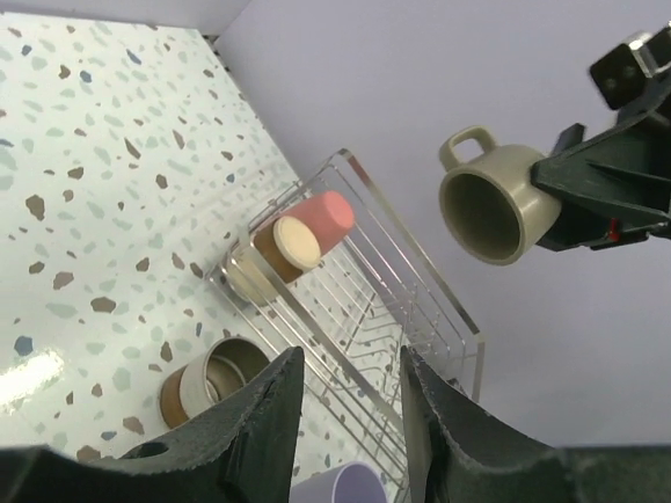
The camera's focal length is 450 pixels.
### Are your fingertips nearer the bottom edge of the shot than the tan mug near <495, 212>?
Yes.

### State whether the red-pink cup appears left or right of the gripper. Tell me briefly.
Left, as far as I can tell.

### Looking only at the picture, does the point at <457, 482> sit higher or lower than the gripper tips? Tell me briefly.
In the picture, the point at <457, 482> appears lower than the gripper tips.

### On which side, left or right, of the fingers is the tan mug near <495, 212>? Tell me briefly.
The answer is right.

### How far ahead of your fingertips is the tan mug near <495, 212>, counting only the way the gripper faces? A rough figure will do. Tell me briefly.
Around 0.15 metres forward.

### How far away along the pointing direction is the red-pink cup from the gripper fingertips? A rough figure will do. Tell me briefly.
Around 0.32 metres to go.

